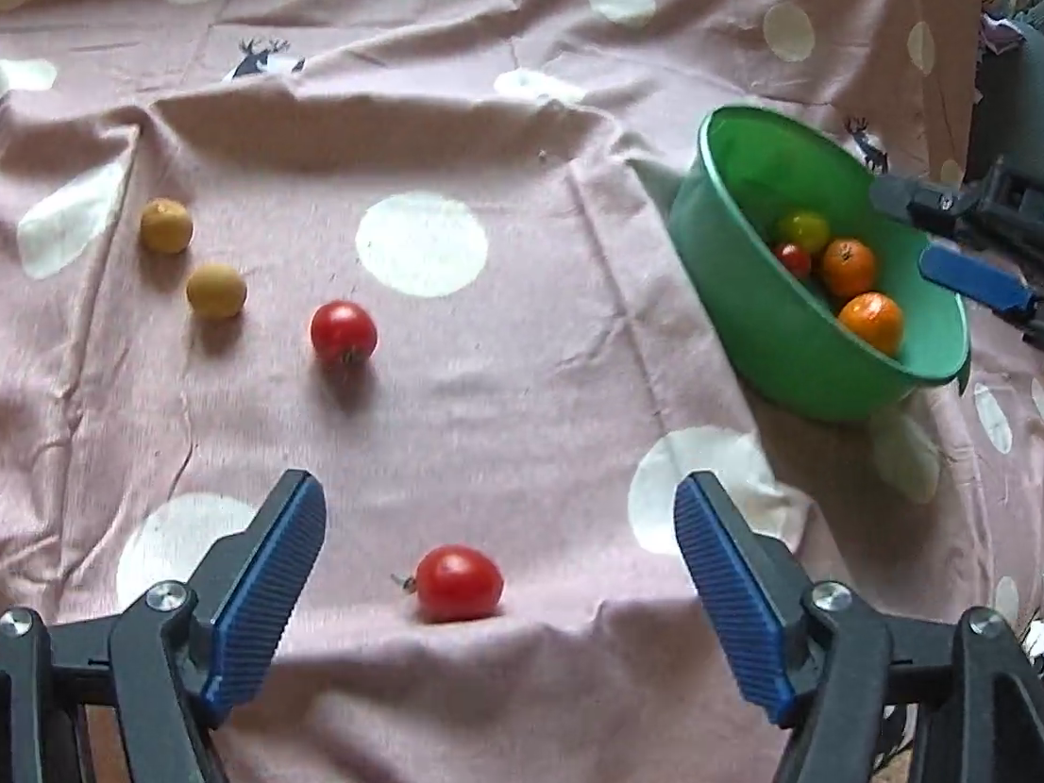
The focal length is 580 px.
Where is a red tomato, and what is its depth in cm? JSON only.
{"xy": [345, 337], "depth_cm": 22.1}
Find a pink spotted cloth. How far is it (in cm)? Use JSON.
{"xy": [481, 17], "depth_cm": 41.2}
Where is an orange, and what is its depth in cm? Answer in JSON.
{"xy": [869, 315], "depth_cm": 30.2}
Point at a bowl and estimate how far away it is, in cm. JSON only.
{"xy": [759, 166], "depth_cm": 35.7}
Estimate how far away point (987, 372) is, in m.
0.40
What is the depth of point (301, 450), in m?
0.21
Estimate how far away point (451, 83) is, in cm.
36.1
